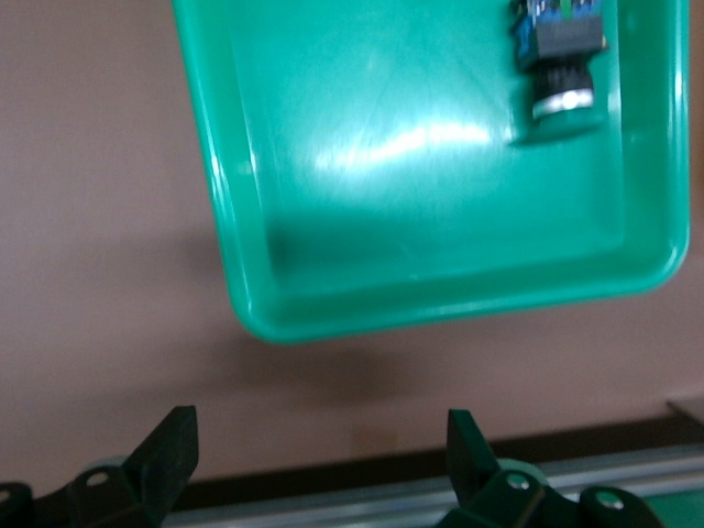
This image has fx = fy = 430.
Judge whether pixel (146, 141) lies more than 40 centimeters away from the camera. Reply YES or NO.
NO.

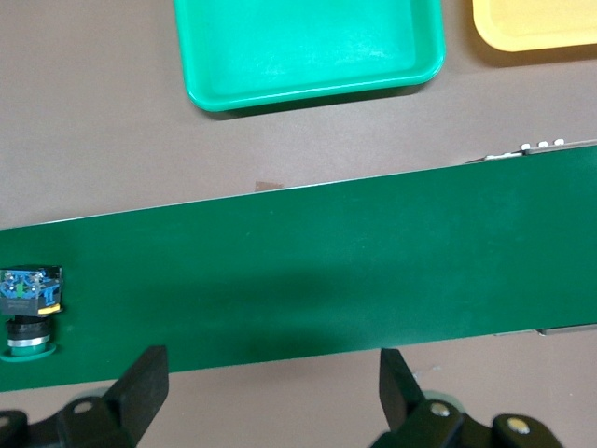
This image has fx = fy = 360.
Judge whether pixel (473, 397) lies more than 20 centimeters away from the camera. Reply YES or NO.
YES.

